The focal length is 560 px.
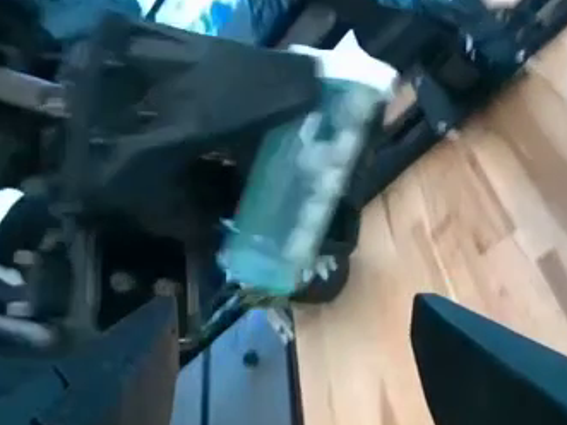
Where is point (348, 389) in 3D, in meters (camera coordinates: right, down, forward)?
(0.070, 0.193, 0.605)

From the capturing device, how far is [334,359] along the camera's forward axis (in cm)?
64.5

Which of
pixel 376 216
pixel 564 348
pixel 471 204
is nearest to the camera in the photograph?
pixel 564 348

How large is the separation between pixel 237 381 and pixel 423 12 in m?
2.053

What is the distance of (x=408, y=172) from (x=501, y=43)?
17.6 cm

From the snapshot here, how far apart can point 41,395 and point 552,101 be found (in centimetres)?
59.7

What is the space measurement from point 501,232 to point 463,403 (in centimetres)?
48.8

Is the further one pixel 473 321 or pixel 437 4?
pixel 437 4

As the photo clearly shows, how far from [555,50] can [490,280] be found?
0.258 metres

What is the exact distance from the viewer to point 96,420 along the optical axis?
0.062 m

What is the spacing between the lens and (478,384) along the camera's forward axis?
0.268 ft

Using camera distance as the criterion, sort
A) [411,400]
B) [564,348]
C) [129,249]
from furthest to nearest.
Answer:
[411,400] → [564,348] → [129,249]

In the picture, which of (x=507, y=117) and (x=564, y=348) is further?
(x=507, y=117)

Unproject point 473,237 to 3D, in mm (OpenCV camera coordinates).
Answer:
(189, 25, 566)

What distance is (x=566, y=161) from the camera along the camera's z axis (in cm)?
52.0

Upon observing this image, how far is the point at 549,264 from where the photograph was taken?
48.4 centimetres

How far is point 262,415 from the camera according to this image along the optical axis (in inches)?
83.13

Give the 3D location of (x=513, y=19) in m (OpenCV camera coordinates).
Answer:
(0.255, -0.215, 0.637)

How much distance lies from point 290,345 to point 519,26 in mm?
465

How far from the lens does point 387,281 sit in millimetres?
637

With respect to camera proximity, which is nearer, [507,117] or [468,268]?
[468,268]

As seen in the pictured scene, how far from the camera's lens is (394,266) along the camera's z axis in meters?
0.639

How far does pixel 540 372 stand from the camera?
0.240ft
